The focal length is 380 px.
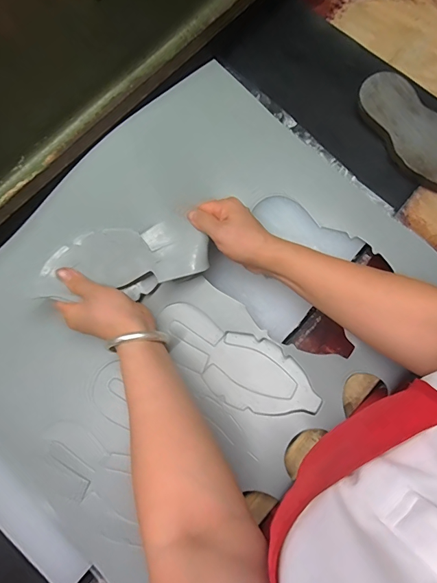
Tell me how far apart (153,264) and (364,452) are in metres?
0.28

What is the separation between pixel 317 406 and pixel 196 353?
0.501 feet

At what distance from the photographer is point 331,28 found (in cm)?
56.3

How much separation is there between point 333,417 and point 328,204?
0.28 metres

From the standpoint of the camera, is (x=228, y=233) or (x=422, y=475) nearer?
(x=422, y=475)

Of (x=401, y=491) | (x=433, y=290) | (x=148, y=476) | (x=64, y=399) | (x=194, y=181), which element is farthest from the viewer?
(x=194, y=181)

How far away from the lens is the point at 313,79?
0.56m

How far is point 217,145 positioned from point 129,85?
0.446ft

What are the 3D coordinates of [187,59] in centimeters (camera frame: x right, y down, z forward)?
(-3.8, -30.0, 49.9)

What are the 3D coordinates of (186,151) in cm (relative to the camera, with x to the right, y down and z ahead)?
(-4.4, -20.3, 56.0)

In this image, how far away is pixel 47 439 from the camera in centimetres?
46.0

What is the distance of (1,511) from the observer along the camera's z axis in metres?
0.45

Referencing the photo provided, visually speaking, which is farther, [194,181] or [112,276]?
[194,181]

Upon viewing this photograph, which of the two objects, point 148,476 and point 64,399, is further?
point 64,399

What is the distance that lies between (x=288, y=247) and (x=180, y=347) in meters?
0.18

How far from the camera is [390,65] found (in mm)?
541

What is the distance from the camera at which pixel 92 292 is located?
431 mm

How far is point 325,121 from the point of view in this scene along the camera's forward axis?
55.8cm

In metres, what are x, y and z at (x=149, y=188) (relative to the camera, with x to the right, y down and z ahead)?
(-0.097, -0.149, 0.562)

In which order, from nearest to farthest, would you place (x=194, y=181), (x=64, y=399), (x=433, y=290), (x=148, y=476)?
(x=148, y=476), (x=433, y=290), (x=64, y=399), (x=194, y=181)

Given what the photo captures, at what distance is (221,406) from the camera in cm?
44.2

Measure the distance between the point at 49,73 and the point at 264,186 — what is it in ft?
0.93

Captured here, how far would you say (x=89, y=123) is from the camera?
474mm
